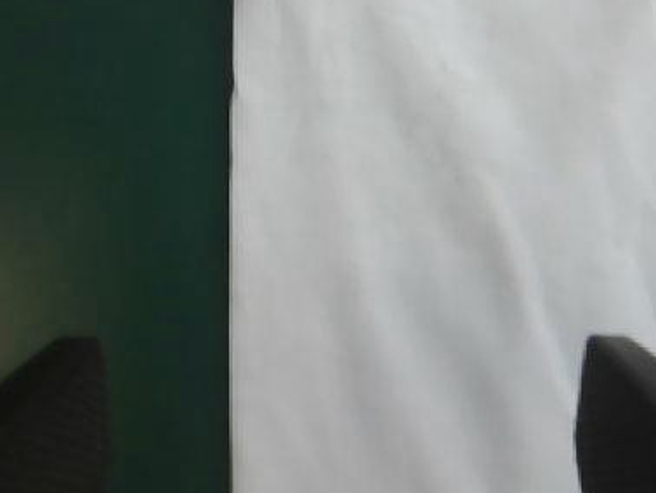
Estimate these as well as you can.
The image puts the spot at pixel x=273, y=25 at a depth of 0.23 m.
Relative to the camera, the spot at pixel x=228, y=356 sits at a depth of 0.24 m.
The z-distance from the camera to the T-shirt located at x=521, y=179 is 0.23 m.
In this image, the depth of the spot at pixel x=648, y=49 is roughly 0.23 m.
Measured from the camera, the spot at pixel x=616, y=216 is 0.24 m away.
Looking through the camera, the spot at pixel x=554, y=349 is about 0.24 m away.
